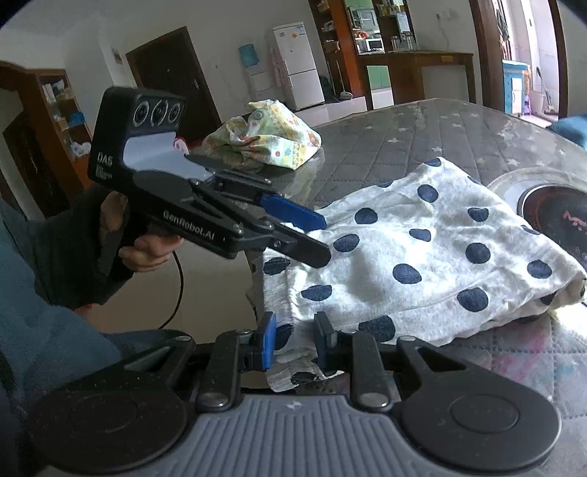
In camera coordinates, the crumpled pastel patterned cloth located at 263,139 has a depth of 41 centimeters.
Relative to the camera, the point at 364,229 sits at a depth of 21 centimeters.
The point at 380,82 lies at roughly 335 centimeters from the camera.
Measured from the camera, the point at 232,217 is 15 centimeters away.
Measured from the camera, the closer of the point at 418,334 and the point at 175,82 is the point at 418,334.
